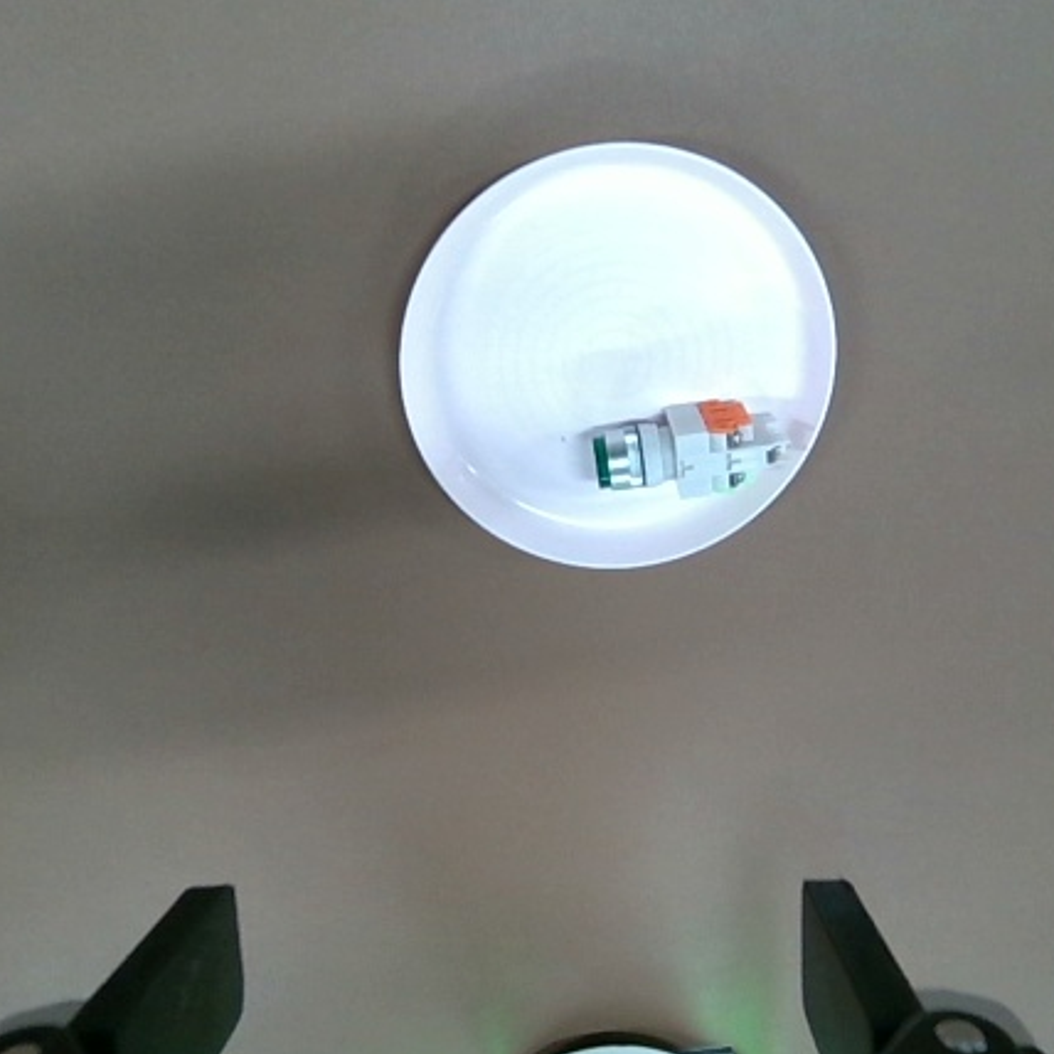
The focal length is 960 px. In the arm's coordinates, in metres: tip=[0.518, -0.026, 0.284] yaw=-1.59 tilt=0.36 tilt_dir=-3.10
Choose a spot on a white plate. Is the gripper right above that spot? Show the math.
White plate: at (619, 279)
Going straight down, the gripper lands at: (535, 389)
Offset right in the image ≈ 0.036 m
Offset up in the image ≈ 0.047 m
Image right, in the arm's axes = (cos(yaw), sin(yaw)) = (cos(-1.59), sin(-1.59)) = (-0.019, -1.000)
Image up, in the arm's axes = (-sin(yaw), cos(yaw)) = (1.000, -0.019)
Move = offset right × image right + offset up × image up = 0.036 × (-0.019, -1.000) + 0.047 × (1.000, -0.019) = (0.046, -0.037) m
Goal = tip + move = (0.518, -0.026) + (0.046, -0.037) = (0.564, -0.063) m
Length of the move = √(0.046² + (-0.037)²) = 0.059 m
Lined up (within 0.02 m)? 0.059 ≥ 0.02, so no
